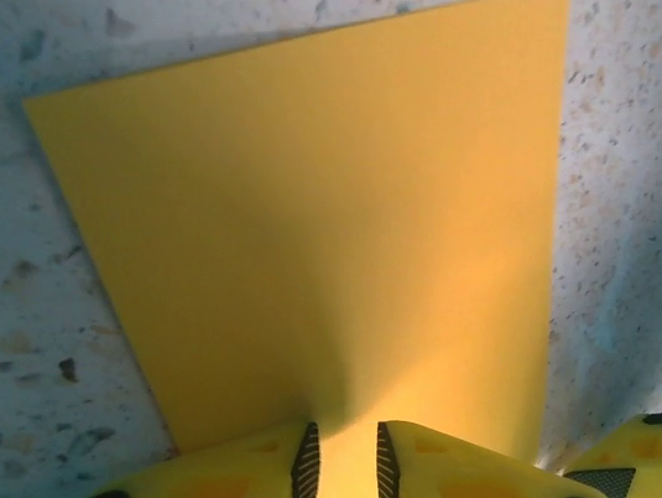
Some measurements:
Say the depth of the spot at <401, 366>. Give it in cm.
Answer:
10.0
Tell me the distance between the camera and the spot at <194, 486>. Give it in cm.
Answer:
6.5
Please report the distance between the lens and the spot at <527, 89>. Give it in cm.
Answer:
9.8
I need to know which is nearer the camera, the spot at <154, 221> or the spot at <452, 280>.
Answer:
spot at <154, 221>
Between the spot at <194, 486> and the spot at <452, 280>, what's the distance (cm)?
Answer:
6.3
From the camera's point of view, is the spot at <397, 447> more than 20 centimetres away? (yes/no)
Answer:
no
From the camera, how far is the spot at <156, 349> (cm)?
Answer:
6.8
